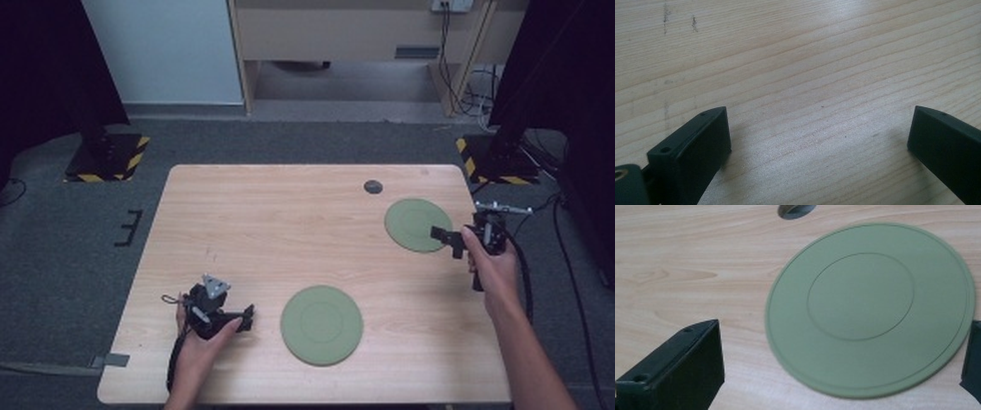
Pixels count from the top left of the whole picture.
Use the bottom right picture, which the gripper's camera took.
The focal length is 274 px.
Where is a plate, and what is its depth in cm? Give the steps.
Location: (870, 308)
Edge pixels: (766, 311), (973, 311)
Apparent size = 973 - 766 = 207 px
Real size: about 15.5 cm
Distance = focal length * real size / apparent size = 274 * 15.5 / 207 = 20.5 cm
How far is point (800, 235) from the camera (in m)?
0.278
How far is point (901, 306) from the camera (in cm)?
19.6
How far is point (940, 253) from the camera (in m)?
0.210
